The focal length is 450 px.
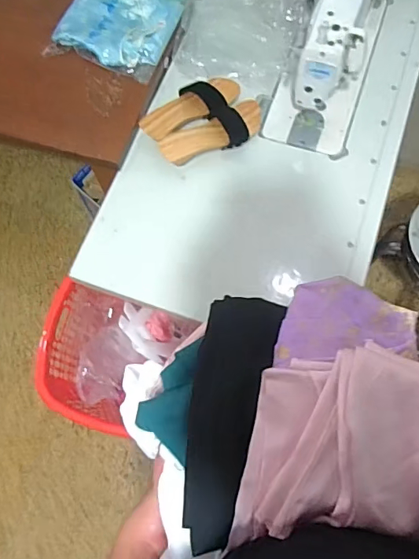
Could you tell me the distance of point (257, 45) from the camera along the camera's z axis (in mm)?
1008

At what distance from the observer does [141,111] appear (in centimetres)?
97.1

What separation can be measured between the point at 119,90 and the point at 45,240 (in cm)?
91.4

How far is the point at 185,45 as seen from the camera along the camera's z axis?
3.309 feet

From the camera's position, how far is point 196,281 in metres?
0.885

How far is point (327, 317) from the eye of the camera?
0.483 m

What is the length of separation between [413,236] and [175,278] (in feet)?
1.960

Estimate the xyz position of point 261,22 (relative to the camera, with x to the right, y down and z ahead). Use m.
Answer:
(0.119, -0.596, 1.024)

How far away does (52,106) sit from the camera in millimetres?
983

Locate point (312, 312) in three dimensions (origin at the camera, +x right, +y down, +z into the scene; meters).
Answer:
(0.110, 0.035, 0.488)

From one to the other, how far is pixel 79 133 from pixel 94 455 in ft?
3.370

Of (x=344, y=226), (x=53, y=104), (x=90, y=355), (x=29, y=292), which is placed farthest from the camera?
(x=29, y=292)

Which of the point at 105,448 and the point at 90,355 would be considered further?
the point at 105,448

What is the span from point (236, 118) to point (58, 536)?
4.323 feet

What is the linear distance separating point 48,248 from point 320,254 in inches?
46.71

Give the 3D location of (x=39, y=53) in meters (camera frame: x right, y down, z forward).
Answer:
(-0.402, -0.536, 1.019)

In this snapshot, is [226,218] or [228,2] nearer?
[226,218]

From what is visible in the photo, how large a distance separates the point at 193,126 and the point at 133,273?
34.2cm

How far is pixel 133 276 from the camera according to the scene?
0.885m

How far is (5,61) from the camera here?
1028mm

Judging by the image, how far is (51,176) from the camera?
5.843ft

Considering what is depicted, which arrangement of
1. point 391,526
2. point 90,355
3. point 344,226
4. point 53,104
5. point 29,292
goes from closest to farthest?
point 391,526 → point 344,226 → point 53,104 → point 90,355 → point 29,292

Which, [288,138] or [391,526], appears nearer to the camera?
[391,526]
